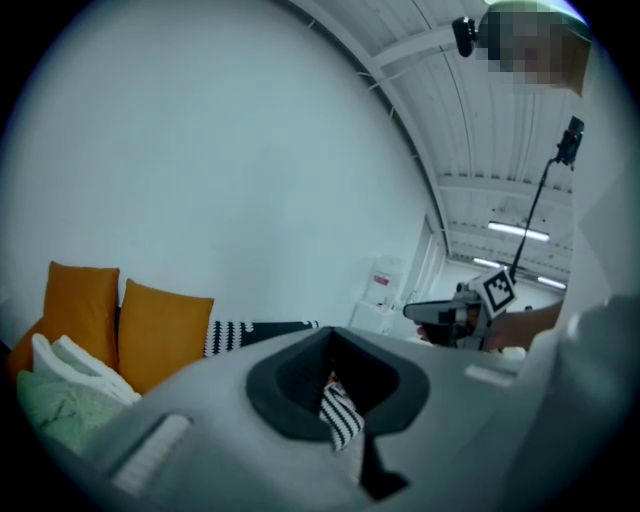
deeper object, pixel (451,162) vs pixel (258,193) ... Pixel (451,162).
camera depth of pixel (418,206) ... 223.0 cm.
far object pixel (258,288) vs pixel (214,235) ... Pixel (258,288).
farther item, pixel (254,190) vs pixel (432,212) ... Pixel (432,212).
distance from pixel (258,193) to pixel (418,206) ... 246.8 cm.
